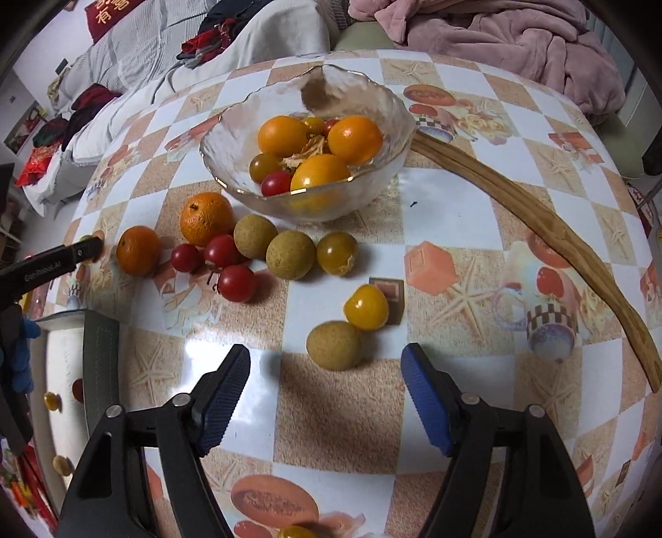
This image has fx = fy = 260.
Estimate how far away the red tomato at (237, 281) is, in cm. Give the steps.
Actual size ≈ 2.0 cm
Endpoints: (237, 265), (237, 302)
Size in pixels = 302 - 265 = 37 px
Distance = focal length · actual size / size in pixels = 260 · 2.0 / 37 = 14.1 cm
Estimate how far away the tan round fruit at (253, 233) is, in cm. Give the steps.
Actual size ≈ 2.4 cm
Endpoints: (243, 255), (262, 216)
Size in pixels = √((262 - 243)² + (255 - 216)²) = 43 px
Distance = focal length · actual size / size in pixels = 260 · 2.4 / 43 = 14.5 cm
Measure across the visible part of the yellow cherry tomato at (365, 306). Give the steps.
Actual size ≈ 2.1 cm
Endpoints: (352, 295), (385, 323)
Size in pixels = √((385 - 352)² + (323 - 295)²) = 43 px
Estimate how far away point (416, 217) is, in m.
0.146
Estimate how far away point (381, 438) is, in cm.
11.0
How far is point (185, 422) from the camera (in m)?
0.065
